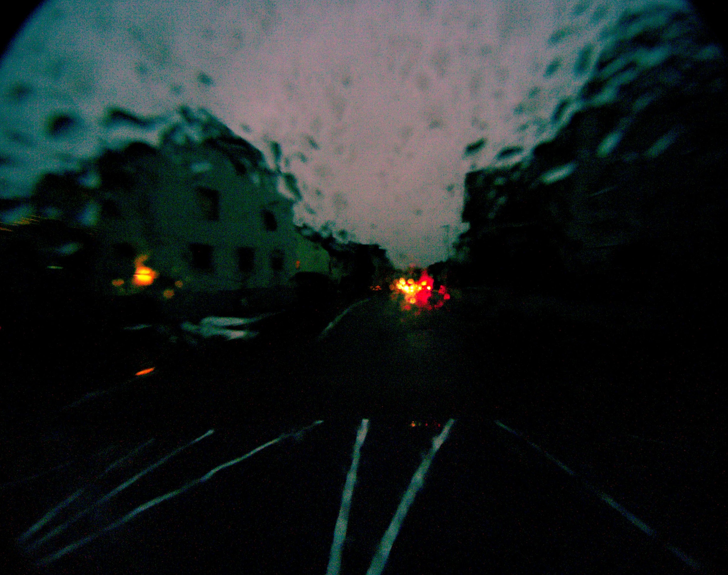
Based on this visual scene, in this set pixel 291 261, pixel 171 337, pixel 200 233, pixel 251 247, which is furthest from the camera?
pixel 291 261

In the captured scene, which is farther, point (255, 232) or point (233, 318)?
point (255, 232)

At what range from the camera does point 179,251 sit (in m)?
10.6

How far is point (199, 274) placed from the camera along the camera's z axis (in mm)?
11370

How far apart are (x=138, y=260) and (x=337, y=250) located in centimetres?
2433

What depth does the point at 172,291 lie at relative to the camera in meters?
10.4

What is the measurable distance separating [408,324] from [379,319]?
2.26 meters

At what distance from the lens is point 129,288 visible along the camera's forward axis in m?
10.6

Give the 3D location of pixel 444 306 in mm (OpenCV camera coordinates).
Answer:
(5279, 1261, 16727)

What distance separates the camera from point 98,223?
36.5 ft

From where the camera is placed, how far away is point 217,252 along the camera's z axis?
40.1 feet

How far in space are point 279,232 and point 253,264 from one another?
3036 mm

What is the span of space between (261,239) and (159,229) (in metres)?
5.11

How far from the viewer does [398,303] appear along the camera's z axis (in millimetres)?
21089

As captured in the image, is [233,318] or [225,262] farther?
[225,262]

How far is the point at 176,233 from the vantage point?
10538 mm

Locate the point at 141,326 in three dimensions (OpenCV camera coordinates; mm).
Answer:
(-8278, 1457, 9625)

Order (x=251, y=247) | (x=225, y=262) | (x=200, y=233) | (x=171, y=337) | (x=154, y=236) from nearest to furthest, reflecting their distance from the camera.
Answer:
(x=171, y=337) → (x=154, y=236) → (x=200, y=233) → (x=225, y=262) → (x=251, y=247)

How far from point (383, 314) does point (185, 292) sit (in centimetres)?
894

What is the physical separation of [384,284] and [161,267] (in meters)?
48.3

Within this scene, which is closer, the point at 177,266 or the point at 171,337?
the point at 171,337

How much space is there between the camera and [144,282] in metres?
10.2

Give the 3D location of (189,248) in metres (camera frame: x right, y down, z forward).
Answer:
(-7.41, -1.66, 10.98)
